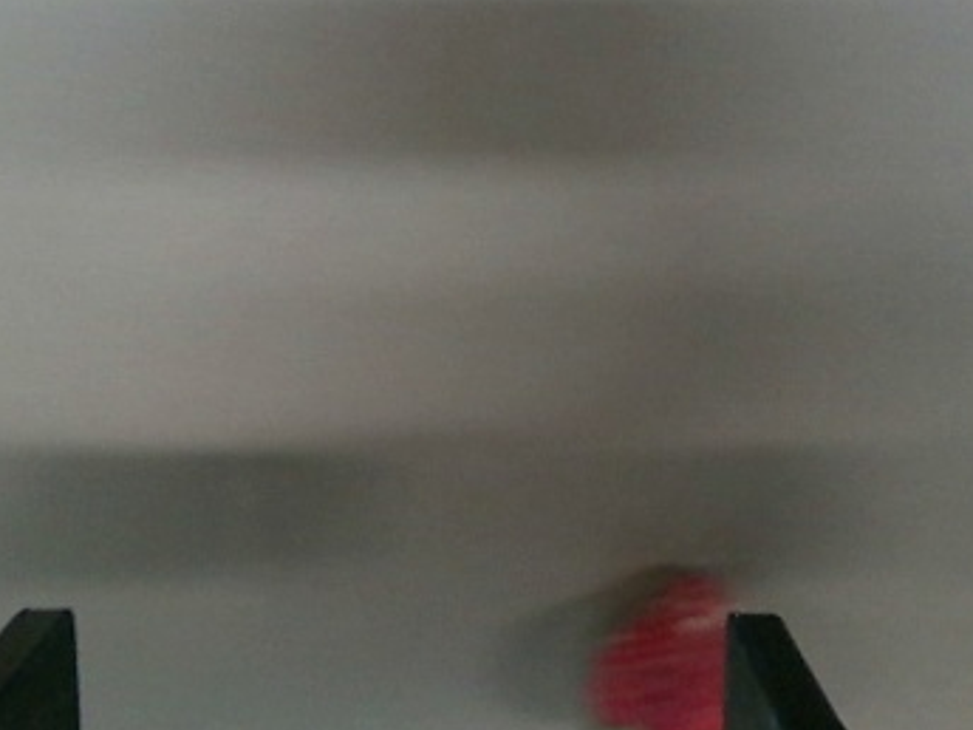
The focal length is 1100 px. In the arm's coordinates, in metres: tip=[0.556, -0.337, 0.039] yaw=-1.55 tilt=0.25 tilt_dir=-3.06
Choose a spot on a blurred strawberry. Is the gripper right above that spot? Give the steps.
Blurred strawberry: pixel (660, 674)
Spot straight below the gripper: (412, 479)
Error right in the image ≈ 0.045 m
Error up in the image ≈ -0.036 m
Image right, in the arm's axes = (cos(yaw), sin(yaw)) = (cos(-1.55), sin(-1.55)) = (0.021, -1.000)
Image up, in the arm's axes = (-sin(yaw), cos(yaw)) = (1.000, 0.021)
Move = error right × image right + error up × image up = 0.045 × (0.021, -1.000) + (-0.036) × (1.000, 0.021) = (-0.035, -0.046) m
Target = tip + move = (0.556, -0.337) + (-0.035, -0.046) = (0.521, -0.383) m
Length of the move = √((-0.035)² + (-0.046)²) = 0.058 m
Lined up (within 0.02 m)? 0.058 ≥ 0.02, so no
